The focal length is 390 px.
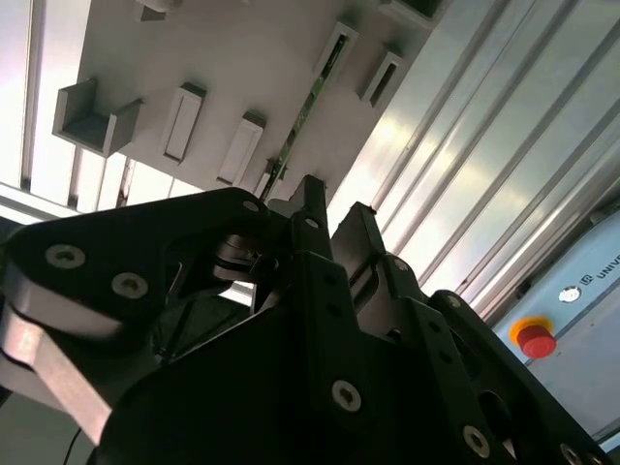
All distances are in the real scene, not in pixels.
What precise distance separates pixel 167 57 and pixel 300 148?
0.367 feet

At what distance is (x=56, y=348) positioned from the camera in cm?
6.6

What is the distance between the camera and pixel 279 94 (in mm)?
272

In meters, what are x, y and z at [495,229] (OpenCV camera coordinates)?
(0.162, 0.000, 0.332)

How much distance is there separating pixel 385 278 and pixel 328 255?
20 millimetres

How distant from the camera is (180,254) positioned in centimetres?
9.2

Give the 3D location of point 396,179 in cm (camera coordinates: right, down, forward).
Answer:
(7.2, -4.1, 31.2)

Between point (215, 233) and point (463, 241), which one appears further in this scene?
point (463, 241)

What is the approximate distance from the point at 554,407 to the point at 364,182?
237 mm

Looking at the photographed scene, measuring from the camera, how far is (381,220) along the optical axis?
33.2cm

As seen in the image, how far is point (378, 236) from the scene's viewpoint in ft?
0.456

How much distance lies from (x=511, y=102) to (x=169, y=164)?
26.2 cm

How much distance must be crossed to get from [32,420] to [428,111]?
1693 mm

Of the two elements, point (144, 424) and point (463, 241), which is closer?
point (144, 424)

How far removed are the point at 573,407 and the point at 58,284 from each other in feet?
1.663

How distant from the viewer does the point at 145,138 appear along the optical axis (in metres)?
0.292

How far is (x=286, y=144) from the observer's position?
0.289 meters

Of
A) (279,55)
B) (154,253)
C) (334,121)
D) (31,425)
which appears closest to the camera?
(154,253)

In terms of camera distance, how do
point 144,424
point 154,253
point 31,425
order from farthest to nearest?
point 31,425, point 154,253, point 144,424

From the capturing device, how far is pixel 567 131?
0.939ft

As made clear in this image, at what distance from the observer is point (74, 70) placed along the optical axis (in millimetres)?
275

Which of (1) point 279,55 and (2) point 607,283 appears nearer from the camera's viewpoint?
(1) point 279,55

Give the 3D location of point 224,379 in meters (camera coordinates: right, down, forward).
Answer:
(-0.015, 0.026, 0.067)
